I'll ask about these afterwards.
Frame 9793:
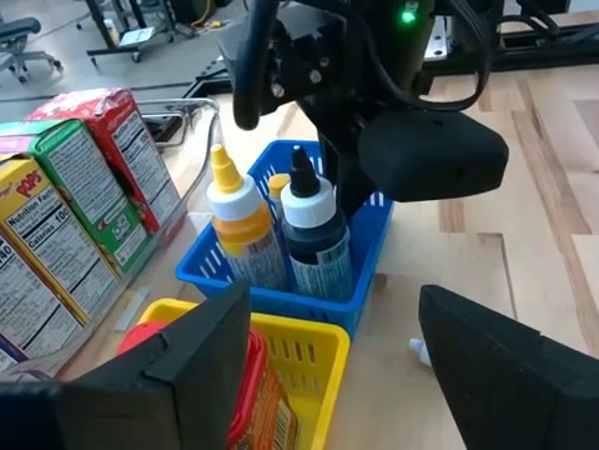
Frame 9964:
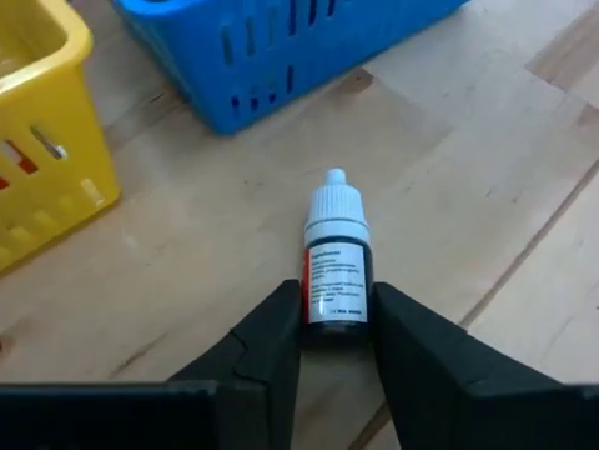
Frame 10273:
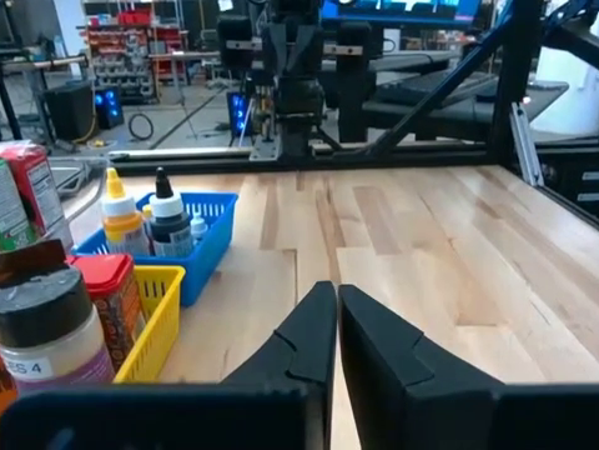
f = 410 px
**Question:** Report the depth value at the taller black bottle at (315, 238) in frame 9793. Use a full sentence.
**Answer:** The distance between the lens and the taller black bottle at (315, 238) in frame 9793 is 209 millimeters.

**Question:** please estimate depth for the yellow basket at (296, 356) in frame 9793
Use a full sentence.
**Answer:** The yellow basket at (296, 356) in frame 9793 has a depth from the camera of 206 millimeters.

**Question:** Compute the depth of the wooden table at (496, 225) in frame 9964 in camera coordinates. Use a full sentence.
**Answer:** As far as I can tell, the wooden table at (496, 225) in frame 9964 is 120 millimeters from the camera.

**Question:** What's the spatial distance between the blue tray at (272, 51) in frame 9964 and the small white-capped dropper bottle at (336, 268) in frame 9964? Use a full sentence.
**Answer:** From the blue tray at (272, 51) in frame 9964 to the small white-capped dropper bottle at (336, 268) in frame 9964 it is 64 millimeters.

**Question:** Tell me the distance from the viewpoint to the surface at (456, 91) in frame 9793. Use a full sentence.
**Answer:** The surface at (456, 91) in frame 9793 sits 460 millimeters from the camera.

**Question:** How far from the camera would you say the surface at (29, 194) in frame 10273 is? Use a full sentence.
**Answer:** Measured from the camera, the surface at (29, 194) in frame 10273 is 400 millimeters away.

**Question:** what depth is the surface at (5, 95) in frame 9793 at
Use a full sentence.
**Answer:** The distance from the camera to the surface at (5, 95) in frame 9793 is 3597 millimeters.

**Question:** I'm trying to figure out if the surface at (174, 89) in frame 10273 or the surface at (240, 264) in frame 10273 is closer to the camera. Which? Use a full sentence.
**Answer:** Weighing the surface at (174, 89) in frame 10273 against the surface at (240, 264) in frame 10273 for camera distance, the nearer is the surface at (240, 264) in frame 10273.

